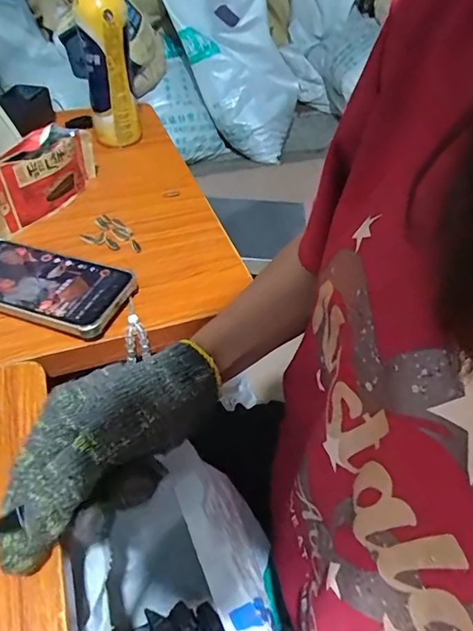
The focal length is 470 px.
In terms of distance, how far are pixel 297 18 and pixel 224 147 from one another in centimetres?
73.6

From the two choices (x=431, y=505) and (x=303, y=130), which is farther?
(x=303, y=130)

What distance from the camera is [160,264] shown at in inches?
19.03

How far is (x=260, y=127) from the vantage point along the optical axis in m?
1.72

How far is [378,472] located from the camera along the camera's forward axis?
0.19 m

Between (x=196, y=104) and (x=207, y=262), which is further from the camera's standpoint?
(x=196, y=104)

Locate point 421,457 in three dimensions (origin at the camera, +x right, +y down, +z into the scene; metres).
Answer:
(0.066, 0.050, 0.172)

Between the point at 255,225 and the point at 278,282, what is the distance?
98.1 centimetres

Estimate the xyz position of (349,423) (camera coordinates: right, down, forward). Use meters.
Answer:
(0.050, 0.047, 0.214)

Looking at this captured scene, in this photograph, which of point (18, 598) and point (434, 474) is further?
point (18, 598)

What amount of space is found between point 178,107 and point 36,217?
4.277ft

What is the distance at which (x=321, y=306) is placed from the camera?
0.26 m

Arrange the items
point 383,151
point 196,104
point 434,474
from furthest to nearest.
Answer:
point 196,104, point 383,151, point 434,474

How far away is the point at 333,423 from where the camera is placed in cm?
22.6

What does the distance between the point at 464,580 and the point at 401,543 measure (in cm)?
2.7

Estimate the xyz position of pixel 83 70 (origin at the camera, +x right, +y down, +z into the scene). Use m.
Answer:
(-0.304, -0.485, 0.913)

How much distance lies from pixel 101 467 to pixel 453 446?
184 mm

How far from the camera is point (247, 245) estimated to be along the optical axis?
1.25m

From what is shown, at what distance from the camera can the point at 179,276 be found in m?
0.47

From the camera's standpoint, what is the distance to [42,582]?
0.940 ft

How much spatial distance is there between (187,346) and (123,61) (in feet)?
1.40

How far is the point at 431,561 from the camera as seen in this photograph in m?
0.17

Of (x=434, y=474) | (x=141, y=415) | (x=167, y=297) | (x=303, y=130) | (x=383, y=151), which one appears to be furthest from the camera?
(x=303, y=130)
